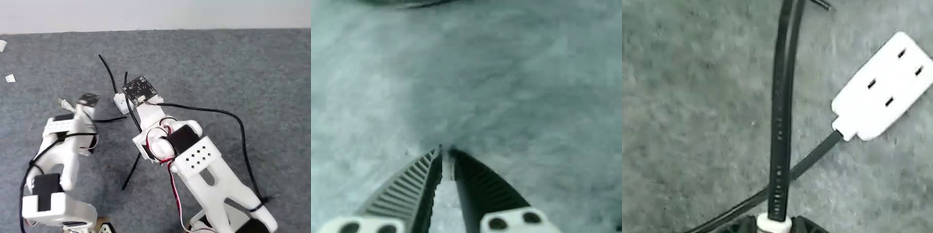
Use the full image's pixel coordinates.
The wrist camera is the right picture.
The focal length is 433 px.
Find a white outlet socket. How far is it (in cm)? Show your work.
Location: (887, 85)
Endpoints: (840, 132), (921, 51)
Span in pixels = sqrt((921 - 840)^2 + (132 - 51)^2) = 115 px
Real span: about 5.9 cm
Depth = focal length * real span / span in pixels = 433 * 5.9 / 115 = 22.2 cm
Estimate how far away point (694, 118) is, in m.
0.25
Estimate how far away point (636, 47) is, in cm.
25.3
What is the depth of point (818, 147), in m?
0.24
